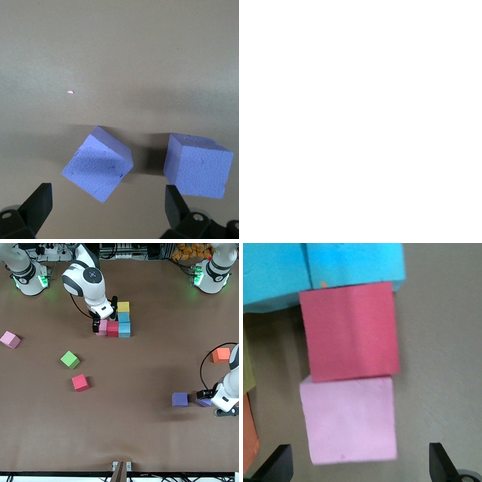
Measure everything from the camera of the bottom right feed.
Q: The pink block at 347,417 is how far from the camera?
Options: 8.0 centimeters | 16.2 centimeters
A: 16.2 centimeters
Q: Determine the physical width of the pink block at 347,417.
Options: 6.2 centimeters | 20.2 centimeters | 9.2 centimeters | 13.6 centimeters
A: 6.2 centimeters
